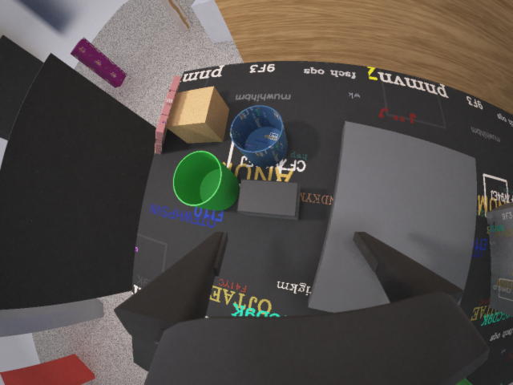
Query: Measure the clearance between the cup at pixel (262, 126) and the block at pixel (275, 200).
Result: around 1.0 inches
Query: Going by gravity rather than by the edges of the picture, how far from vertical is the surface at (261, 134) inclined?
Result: around 90 deg
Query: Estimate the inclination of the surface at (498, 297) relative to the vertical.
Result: around 0 deg
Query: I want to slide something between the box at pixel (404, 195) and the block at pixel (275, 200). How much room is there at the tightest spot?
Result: around 1.4 inches
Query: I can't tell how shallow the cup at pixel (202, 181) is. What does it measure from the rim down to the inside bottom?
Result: around 2.2 inches
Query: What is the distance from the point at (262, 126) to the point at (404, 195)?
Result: around 7.7 inches
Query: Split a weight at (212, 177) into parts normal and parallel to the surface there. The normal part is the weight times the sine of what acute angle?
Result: around 89 deg
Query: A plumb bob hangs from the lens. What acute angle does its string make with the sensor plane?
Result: around 72 deg
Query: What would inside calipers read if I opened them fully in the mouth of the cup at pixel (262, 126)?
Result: around 2.2 inches
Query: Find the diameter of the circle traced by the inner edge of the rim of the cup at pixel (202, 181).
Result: around 2.3 inches
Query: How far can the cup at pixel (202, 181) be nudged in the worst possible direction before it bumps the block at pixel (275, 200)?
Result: around 0.6 inches
